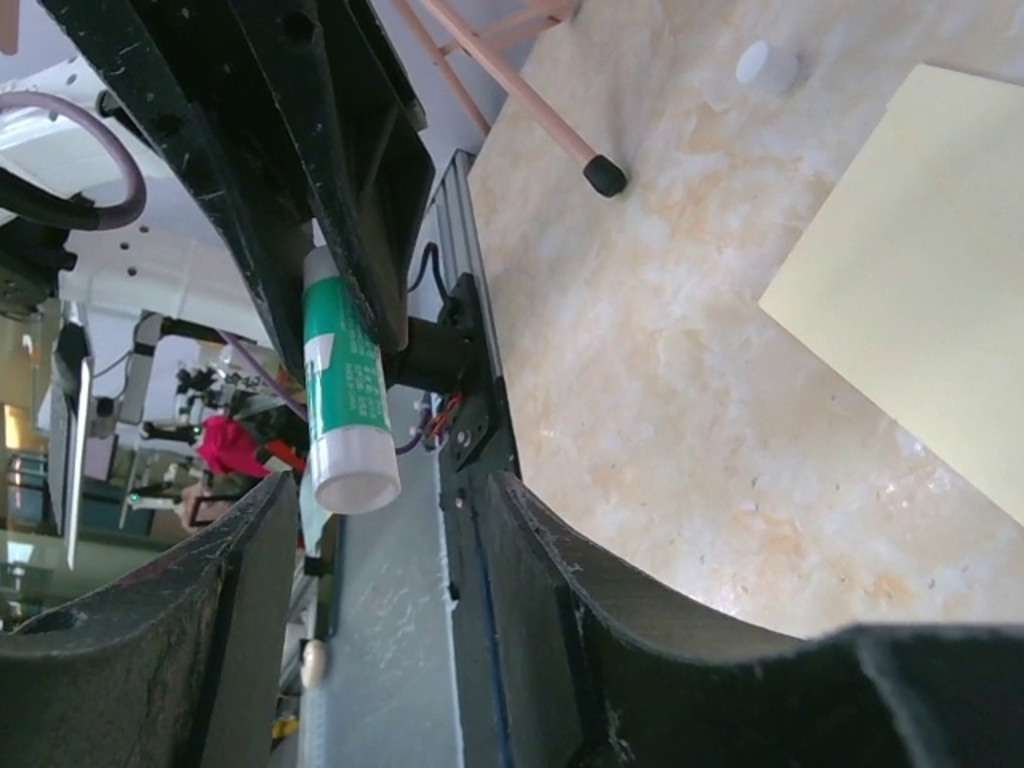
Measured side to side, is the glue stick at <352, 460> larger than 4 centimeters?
no
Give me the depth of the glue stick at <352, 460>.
14.7 centimeters.
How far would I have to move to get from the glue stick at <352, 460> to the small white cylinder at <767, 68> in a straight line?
Around 30.6 centimeters.
